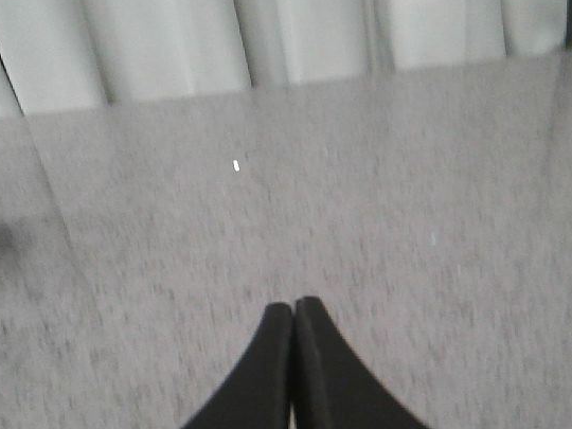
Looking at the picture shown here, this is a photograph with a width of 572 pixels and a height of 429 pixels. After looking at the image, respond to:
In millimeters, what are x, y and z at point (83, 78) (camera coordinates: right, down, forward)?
(-224, -150, 577)

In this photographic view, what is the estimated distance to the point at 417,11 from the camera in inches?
21.79

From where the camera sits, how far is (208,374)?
0.232m

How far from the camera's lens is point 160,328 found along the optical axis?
0.261 metres

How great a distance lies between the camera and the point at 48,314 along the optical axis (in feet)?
0.926

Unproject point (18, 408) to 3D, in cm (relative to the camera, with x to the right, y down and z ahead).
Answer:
(-11.4, 8.2, 22.8)

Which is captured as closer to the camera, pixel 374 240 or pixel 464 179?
pixel 374 240

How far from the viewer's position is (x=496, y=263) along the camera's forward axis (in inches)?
10.76

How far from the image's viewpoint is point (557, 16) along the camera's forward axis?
565 millimetres

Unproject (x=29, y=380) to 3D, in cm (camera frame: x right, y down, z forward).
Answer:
(-11.6, 7.5, 24.2)

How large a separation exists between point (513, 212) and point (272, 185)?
0.532 feet

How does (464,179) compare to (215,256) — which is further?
(464,179)

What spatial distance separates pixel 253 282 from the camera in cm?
28.4

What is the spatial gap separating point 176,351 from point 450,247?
15.6 centimetres

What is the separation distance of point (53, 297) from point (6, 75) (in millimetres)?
397

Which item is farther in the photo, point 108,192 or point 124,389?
point 108,192

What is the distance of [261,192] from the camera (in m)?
0.373

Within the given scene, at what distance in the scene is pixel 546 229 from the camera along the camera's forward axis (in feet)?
0.963

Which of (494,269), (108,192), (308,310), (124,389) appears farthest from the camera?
(108,192)

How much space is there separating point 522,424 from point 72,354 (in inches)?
7.81

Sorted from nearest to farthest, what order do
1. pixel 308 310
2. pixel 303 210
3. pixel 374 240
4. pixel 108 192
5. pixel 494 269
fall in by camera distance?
1. pixel 308 310
2. pixel 494 269
3. pixel 374 240
4. pixel 303 210
5. pixel 108 192

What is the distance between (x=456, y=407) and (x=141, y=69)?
508mm

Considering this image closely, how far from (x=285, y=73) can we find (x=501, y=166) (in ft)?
0.995
